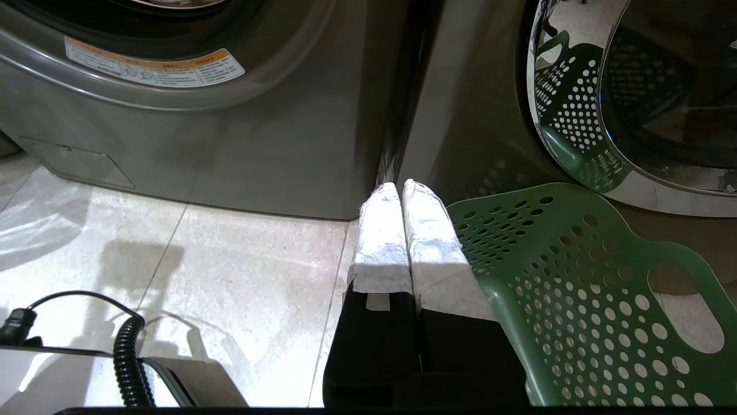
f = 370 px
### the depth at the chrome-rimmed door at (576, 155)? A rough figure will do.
44 centimetres

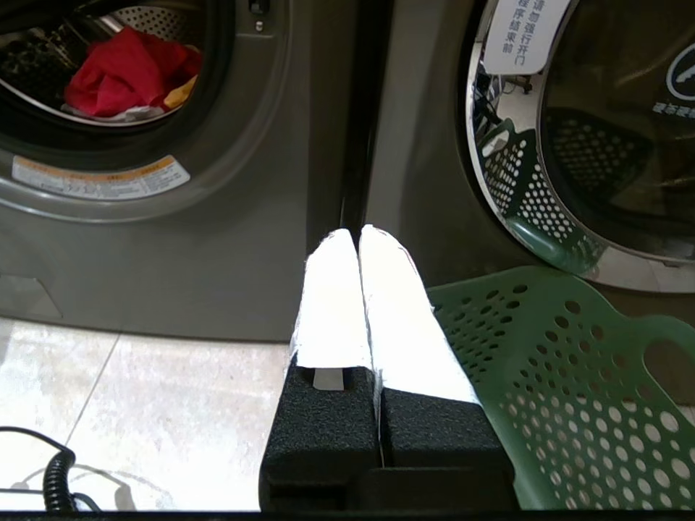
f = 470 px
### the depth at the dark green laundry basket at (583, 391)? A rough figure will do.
61 centimetres

